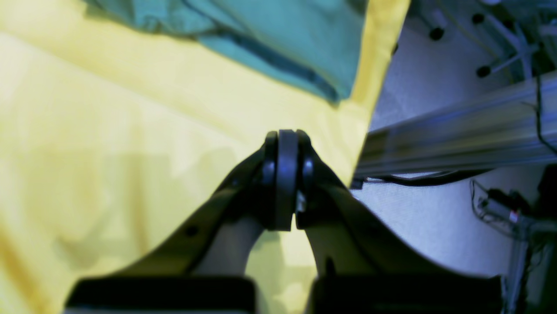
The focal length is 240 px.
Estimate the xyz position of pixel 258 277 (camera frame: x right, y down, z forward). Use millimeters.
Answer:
(-22, 107, 216)

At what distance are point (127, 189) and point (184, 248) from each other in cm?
16.4

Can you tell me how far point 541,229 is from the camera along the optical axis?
4.712 feet

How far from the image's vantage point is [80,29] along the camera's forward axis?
0.630 ft

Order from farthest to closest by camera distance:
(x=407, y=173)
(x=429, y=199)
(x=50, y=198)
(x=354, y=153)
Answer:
(x=429, y=199)
(x=407, y=173)
(x=354, y=153)
(x=50, y=198)

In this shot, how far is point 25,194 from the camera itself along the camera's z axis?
0.167 m

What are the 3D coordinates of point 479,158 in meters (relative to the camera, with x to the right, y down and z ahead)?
(0.209, -0.001, 0.250)

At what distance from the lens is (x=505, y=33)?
1.809m

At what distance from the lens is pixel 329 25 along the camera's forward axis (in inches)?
8.31

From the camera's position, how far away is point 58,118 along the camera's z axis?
17.8 cm

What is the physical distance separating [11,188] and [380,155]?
413 millimetres

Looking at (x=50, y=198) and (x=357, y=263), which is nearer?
(x=357, y=263)

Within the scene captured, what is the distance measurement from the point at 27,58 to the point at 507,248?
2.155 metres

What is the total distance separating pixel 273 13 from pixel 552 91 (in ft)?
0.785

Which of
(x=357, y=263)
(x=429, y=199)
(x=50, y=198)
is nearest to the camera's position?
(x=357, y=263)

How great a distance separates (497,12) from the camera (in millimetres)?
1854

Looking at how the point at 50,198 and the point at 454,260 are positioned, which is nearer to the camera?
the point at 50,198

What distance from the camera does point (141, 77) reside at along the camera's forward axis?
199mm

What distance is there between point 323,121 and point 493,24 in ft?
8.129

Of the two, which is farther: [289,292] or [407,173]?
[407,173]

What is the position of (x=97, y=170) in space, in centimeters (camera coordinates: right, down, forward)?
(-14.4, 0.8, 18.2)

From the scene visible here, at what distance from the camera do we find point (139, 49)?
20.2cm

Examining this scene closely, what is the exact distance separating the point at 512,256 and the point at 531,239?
0.505ft
